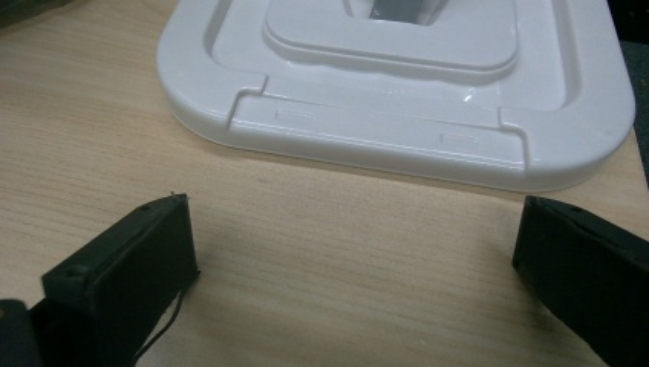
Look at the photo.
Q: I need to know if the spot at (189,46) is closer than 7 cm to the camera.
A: no
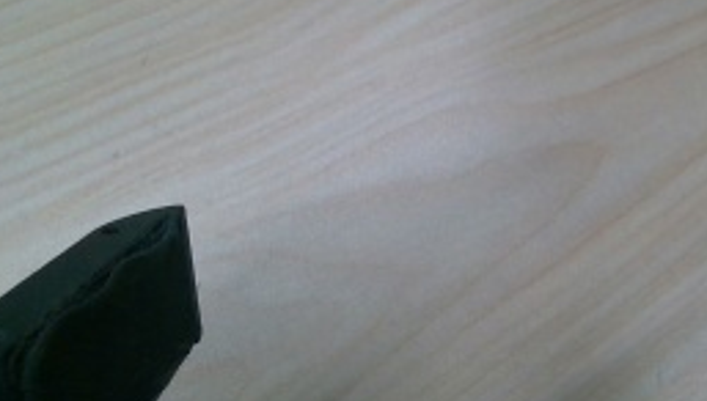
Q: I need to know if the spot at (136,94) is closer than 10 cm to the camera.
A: no
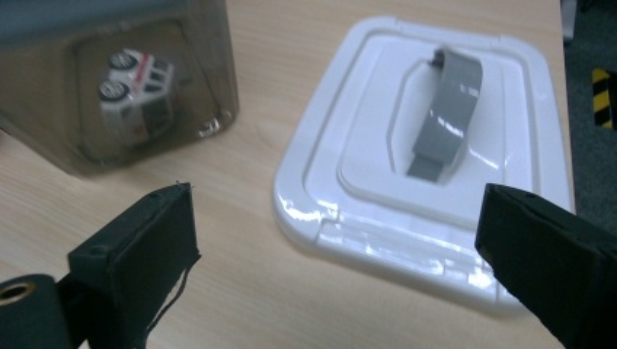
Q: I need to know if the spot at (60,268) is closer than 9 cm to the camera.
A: no
